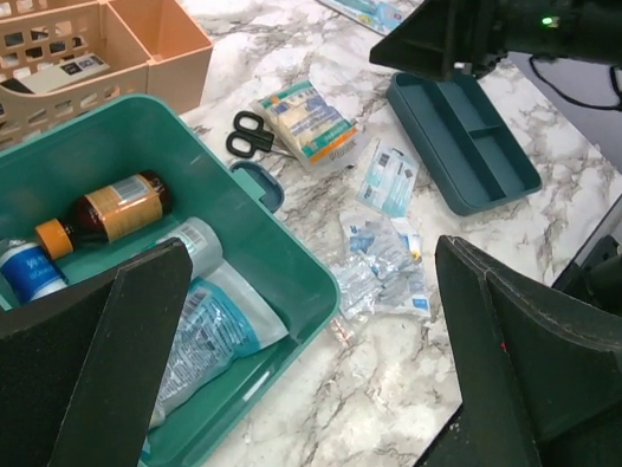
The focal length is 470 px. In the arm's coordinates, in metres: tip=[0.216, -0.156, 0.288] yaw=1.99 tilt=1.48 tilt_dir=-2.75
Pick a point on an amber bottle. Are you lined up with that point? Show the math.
Amber bottle: at (115, 209)
Where the gripper would land if lowered vertically: (200, 397)
Gap right in the image ≈ -0.092 m
Gap up in the image ≈ 0.124 m
Image right, in the arm's axes = (cos(yaw), sin(yaw)) = (cos(1.99), sin(1.99)) = (-0.407, 0.913)
Image up, in the arm's axes = (-sin(yaw), cos(yaw)) = (-0.913, -0.407)
Move = gap right × image right + gap up × image up = -0.092 × (-0.407, 0.913) + 0.124 × (-0.913, -0.407) = (-0.076, -0.134) m
Goal = tip + move = (0.216, -0.156) + (-0.076, -0.134) = (0.140, -0.290) m
Distance to move = √((-0.076)² + (-0.134)²) = 0.154 m
Lined up (within 0.02 m)? 0.154 ≥ 0.02, so no
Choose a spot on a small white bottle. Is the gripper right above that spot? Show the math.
Small white bottle: at (30, 270)
Where the gripper would land if lowered vertically: (200, 397)
Gap right in the image ≈ -0.138 m
Gap up in the image ≈ 0.071 m
Image right, in the arm's axes = (cos(yaw), sin(yaw)) = (cos(1.99), sin(1.99)) = (-0.407, 0.913)
Image up, in the arm's axes = (-sin(yaw), cos(yaw)) = (-0.913, -0.407)
Move = gap right × image right + gap up × image up = -0.138 × (-0.407, 0.913) + 0.071 × (-0.913, -0.407) = (-0.009, -0.155) m
Goal = tip + move = (0.216, -0.156) + (-0.009, -0.155) = (0.207, -0.311) m
Distance to move = √((-0.009)² + (-0.155)²) = 0.155 m
Lined up (within 0.02 m)? 0.155 ≥ 0.02, so no
